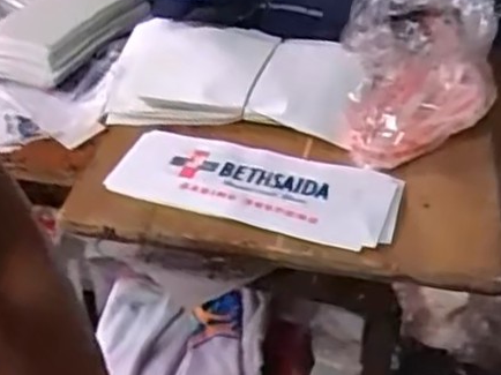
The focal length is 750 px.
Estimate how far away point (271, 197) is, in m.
0.73
